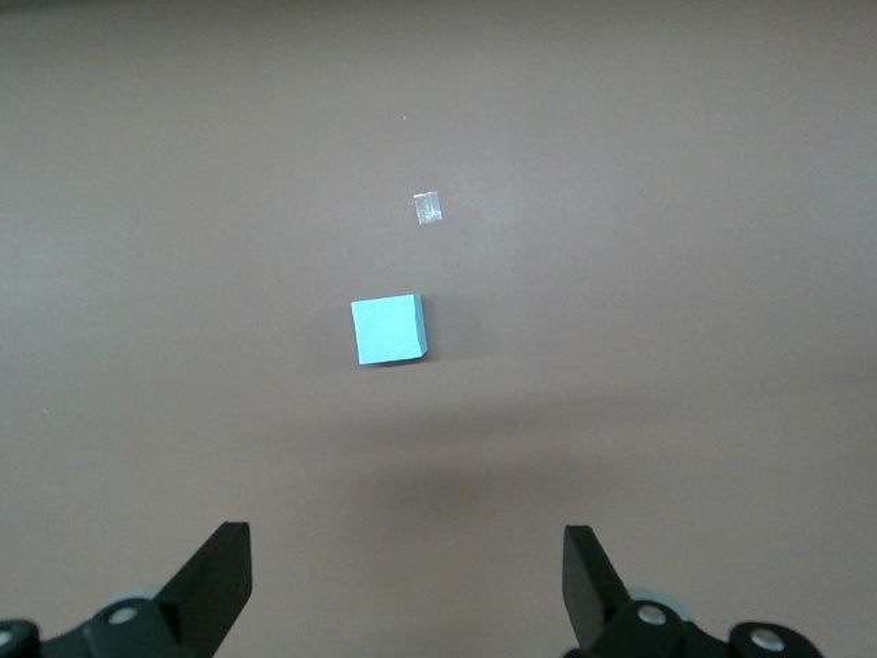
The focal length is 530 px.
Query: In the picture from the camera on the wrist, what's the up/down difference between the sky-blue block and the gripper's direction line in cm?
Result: 4.4 cm up
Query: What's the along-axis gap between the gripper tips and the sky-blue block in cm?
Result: 34.4 cm
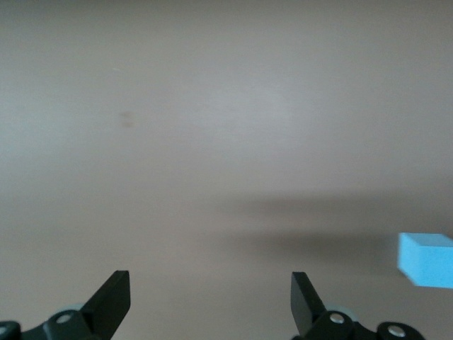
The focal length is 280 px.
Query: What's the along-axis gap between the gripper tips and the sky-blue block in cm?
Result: 21.5 cm
